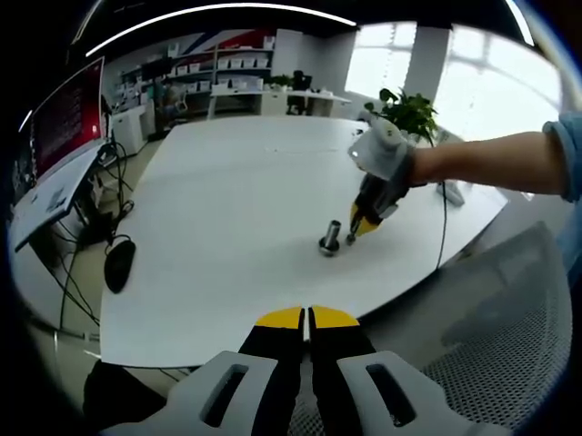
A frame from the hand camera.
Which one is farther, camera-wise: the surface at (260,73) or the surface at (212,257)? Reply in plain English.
The surface at (260,73), I'd say.
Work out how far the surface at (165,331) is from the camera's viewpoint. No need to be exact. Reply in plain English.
Roughly 19 cm from the viewpoint.
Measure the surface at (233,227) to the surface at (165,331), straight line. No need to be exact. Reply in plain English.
~23 cm
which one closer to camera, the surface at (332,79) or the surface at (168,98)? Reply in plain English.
It looks like the surface at (168,98) is nearer.
